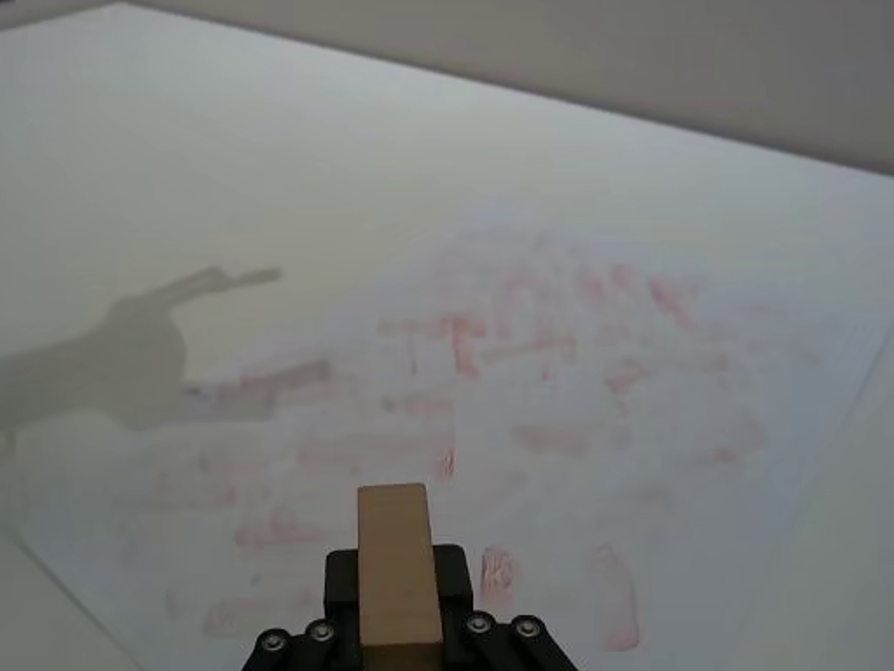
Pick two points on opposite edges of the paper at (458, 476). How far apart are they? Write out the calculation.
Real span ≈ 24.4 cm
Edges: (103, 460), (802, 493)
Span in pixels = √((802 - 103)² + (493 - 460)²) = 700 px
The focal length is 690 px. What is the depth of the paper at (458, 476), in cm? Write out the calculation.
Distance from the camera = focal length · real span / span in pixels = 690 · 24.4 / 700 = 24.1 cm
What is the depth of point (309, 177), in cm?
42.1
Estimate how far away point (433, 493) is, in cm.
23.4
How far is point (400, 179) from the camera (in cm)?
41.5
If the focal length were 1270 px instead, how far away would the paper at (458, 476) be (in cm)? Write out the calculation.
Distance from the camera = focal length · real span / span in pixels = 1270 · 24.4 / 700 = 44.3 cm
